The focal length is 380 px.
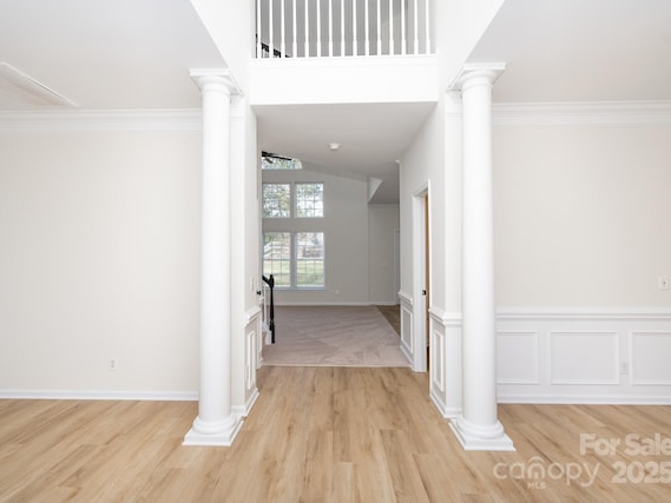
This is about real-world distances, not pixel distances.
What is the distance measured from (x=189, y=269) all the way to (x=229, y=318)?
0.98 meters

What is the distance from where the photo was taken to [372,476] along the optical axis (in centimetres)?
234

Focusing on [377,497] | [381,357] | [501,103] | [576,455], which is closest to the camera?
[377,497]

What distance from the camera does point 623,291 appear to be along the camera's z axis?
3545mm

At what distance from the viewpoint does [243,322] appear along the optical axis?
3.17 meters

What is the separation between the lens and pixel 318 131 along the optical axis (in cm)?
424

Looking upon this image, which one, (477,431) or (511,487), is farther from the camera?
(477,431)

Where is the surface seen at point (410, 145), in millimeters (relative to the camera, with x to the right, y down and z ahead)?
(909, -1288, 4609)

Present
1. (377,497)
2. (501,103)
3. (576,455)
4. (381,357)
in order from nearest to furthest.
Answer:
(377,497) → (576,455) → (501,103) → (381,357)

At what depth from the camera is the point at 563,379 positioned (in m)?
3.52

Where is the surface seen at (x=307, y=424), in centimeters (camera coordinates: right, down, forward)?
(-23, 140, 303)

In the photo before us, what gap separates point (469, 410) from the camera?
2805 millimetres

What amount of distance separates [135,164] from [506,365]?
157 inches

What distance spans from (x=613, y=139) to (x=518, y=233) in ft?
4.04

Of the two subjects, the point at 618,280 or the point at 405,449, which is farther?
the point at 618,280

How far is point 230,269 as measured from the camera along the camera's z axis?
119 inches

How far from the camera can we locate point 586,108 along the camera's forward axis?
352 cm

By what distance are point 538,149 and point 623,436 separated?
2.45 metres

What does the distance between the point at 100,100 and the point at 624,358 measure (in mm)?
5271

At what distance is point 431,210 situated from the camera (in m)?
3.63

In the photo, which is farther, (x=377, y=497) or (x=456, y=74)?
(x=456, y=74)

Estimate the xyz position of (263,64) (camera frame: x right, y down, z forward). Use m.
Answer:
(-0.67, -1.73, 3.46)

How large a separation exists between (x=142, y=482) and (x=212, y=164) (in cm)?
215
